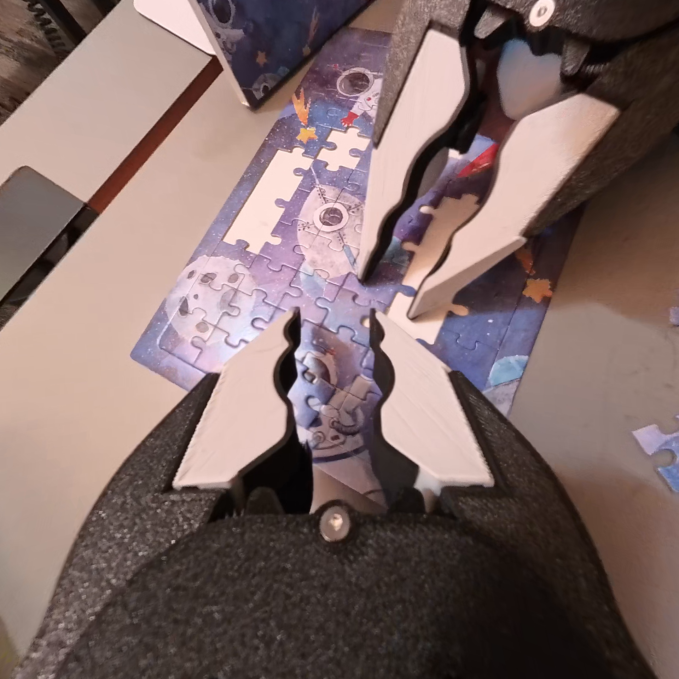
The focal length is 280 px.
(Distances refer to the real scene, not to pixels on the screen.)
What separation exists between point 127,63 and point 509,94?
0.33 metres

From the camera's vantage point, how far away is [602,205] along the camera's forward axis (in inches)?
6.18

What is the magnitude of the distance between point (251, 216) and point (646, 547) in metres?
0.26

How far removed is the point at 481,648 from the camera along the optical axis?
0.127 feet

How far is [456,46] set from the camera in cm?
9.9

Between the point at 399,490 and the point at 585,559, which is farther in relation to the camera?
the point at 399,490

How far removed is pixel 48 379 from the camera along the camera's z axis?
0.599 feet

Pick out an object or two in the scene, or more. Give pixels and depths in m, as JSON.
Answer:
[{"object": "purple-blue space jigsaw puzzle", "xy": [264, 290], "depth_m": 0.176}, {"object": "beige table", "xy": [110, 294], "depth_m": 0.193}, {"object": "puzzle box", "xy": [264, 47], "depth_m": 0.193}]

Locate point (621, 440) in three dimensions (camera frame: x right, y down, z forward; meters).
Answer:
(0.127, 0.045, 0.128)

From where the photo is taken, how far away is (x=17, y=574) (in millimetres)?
154

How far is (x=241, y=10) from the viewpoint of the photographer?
0.574 feet

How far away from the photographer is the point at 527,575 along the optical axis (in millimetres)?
45

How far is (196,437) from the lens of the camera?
0.07 m

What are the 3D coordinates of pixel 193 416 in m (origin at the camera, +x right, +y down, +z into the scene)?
(-0.040, 0.021, 0.077)

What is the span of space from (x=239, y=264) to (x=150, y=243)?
0.07m

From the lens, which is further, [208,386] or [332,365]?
[332,365]

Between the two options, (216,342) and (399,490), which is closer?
(399,490)

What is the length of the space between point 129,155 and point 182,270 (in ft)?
0.40
